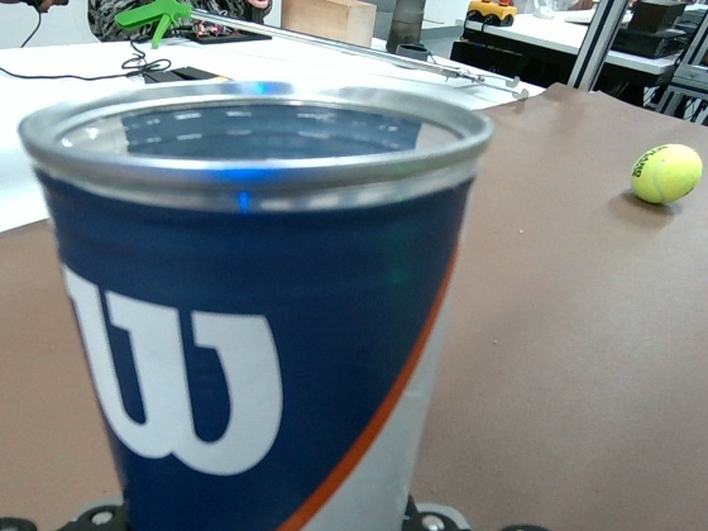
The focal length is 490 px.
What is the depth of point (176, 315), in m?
0.068
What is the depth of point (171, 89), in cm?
11.4
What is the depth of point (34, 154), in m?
0.065
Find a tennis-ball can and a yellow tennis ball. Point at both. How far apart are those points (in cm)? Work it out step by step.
Tennis-ball can: at (258, 233), depth: about 6.2 cm
Yellow tennis ball: at (665, 173), depth: about 56.5 cm
Gap in the image plane: about 44.7 cm
Depth gap = 56.5 - 6.2 = 50.3 cm
Straight-line distance = sqrt(gap in the image plane^2 + depth gap^2) = sqrt(44.7^2 + 50.3^2) = 67.3 cm
